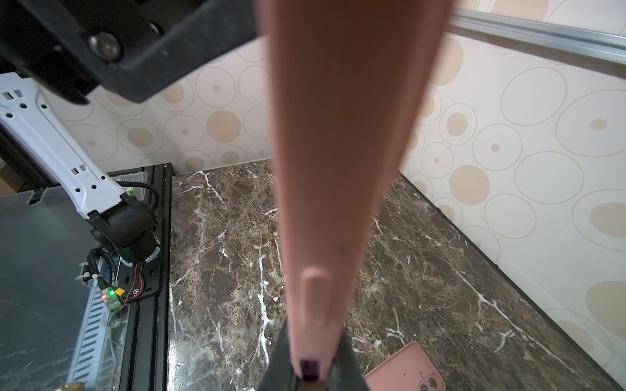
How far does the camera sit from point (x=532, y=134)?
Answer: Roughly 18 inches from the viewpoint.
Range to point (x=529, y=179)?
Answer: Point (x=529, y=179) sits about 19 inches away.
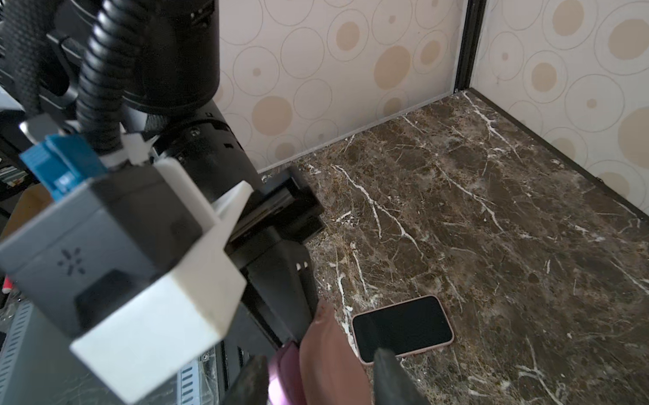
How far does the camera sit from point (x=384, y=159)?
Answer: Roughly 28 inches from the viewpoint.
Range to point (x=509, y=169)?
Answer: Point (x=509, y=169) sits about 24 inches away.
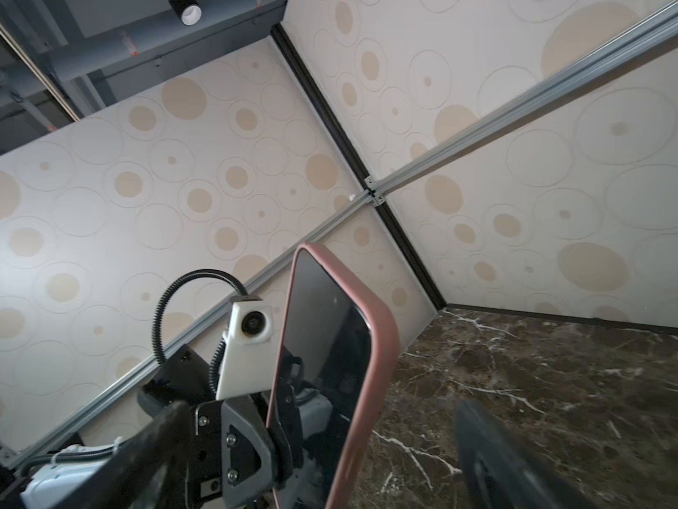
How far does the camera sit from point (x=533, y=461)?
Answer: Roughly 3 inches from the viewpoint.
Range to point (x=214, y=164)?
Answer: Point (x=214, y=164) sits about 29 inches away.
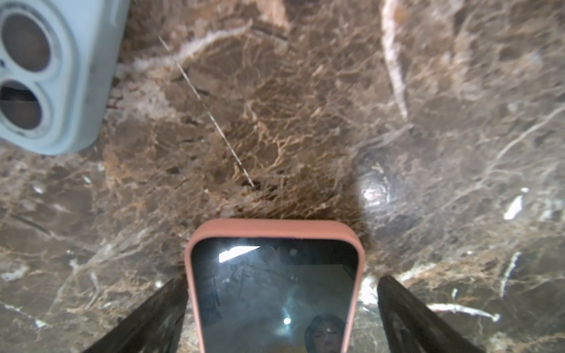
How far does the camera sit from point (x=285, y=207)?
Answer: Roughly 3 inches from the viewpoint.
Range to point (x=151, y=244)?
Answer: Point (x=151, y=244) sits about 4 inches away.
